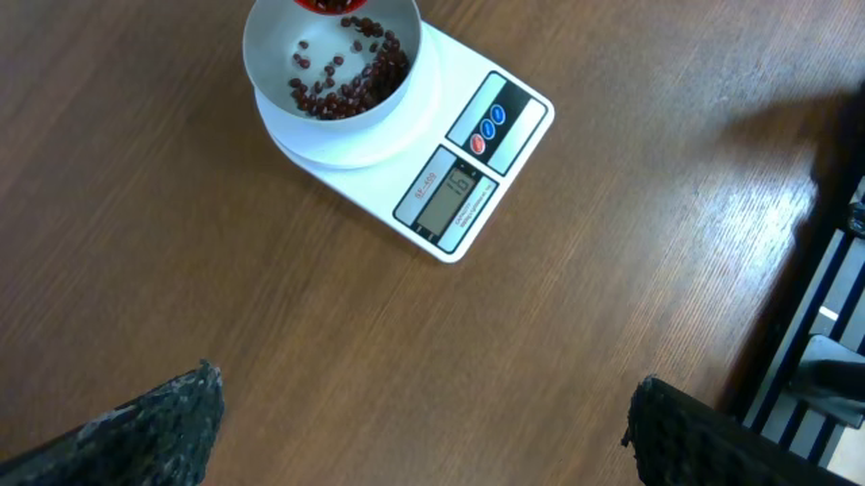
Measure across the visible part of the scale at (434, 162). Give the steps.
True size ~ 15.3 cm
Edge pixels: (344, 196), (450, 38)
Apparent size = sqrt((450 - 344)**2 + (196 - 38)**2) = 190 px
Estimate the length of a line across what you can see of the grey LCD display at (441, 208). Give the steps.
True size ~ 5.0 cm
Edge pixels: (428, 228), (464, 175)
Apparent size = sqrt((464 - 428)**2 + (228 - 175)**2) = 64 px
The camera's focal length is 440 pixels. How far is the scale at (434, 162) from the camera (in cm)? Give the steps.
Depth = focal length * true size / apparent size = 440 * 15.3 / 190 = 35.4 cm
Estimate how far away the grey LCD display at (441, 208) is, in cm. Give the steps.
Depth = focal length * true size / apparent size = 440 * 5.0 / 64 = 34.4 cm
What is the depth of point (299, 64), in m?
0.332
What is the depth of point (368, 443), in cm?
32.7
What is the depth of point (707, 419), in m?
0.074
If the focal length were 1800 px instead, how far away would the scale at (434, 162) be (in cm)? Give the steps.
Depth = focal length * true size / apparent size = 1800 * 15.3 / 190 = 144.9 cm
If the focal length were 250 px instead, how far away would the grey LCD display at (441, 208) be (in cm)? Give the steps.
Depth = focal length * true size / apparent size = 250 * 5.0 / 64 = 19.5 cm
